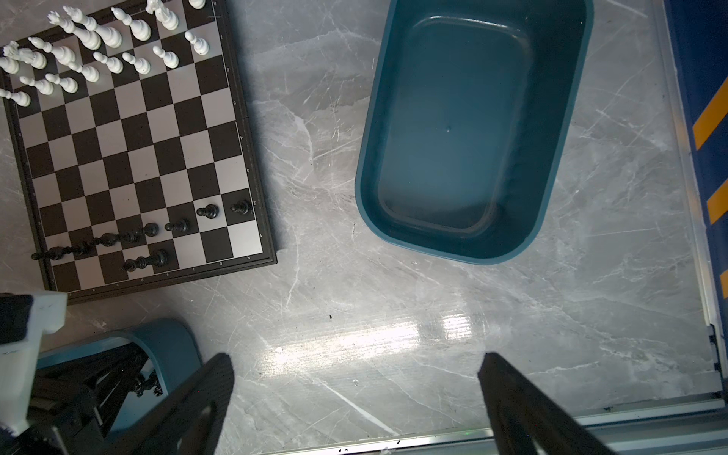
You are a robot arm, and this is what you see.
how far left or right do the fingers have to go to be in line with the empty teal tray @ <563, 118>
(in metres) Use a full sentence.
The TCP must translate sideways to align with the empty teal tray @ <563, 118>, by 0.174 metres right.

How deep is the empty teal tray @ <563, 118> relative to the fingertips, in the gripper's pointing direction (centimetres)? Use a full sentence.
In the pointing direction, the distance still to close between the jaws and the empty teal tray @ <563, 118> is 15.9 centimetres.

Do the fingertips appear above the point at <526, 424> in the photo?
Yes.

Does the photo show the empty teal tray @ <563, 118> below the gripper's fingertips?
No.

